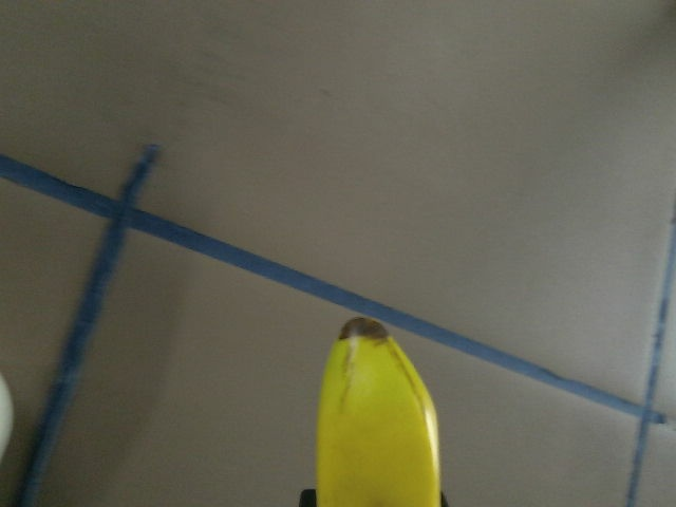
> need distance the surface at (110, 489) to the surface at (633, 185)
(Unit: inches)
14.2 inches.
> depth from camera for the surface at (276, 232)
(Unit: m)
0.255 meters.
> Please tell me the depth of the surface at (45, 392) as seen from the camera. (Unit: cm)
21.5 centimeters.
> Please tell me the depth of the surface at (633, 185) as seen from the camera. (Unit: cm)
33.6 centimeters.
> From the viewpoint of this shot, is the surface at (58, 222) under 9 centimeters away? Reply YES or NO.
NO.
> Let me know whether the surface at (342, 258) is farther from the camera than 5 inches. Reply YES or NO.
YES.
